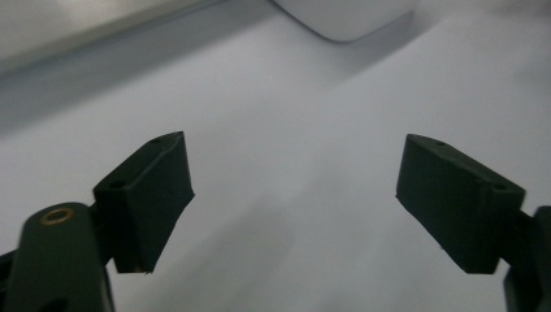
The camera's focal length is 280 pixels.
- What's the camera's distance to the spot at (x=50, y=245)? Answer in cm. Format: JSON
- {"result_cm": 5.9}
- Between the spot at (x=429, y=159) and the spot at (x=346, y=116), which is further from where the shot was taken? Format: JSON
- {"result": "spot at (x=346, y=116)"}
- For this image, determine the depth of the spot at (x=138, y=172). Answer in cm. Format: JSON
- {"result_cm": 7.6}
